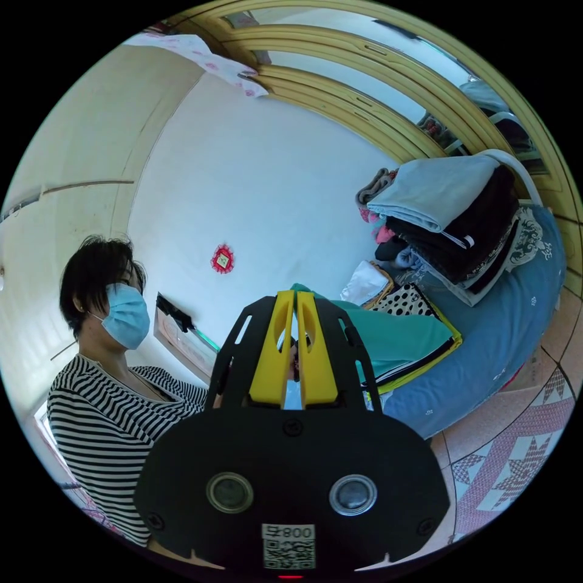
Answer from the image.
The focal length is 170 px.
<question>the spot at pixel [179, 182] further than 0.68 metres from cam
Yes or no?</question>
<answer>Yes.</answer>
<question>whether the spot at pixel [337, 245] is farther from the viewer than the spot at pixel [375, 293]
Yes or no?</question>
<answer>Yes.</answer>
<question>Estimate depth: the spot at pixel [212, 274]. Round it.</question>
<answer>Depth: 2.0 metres.</answer>
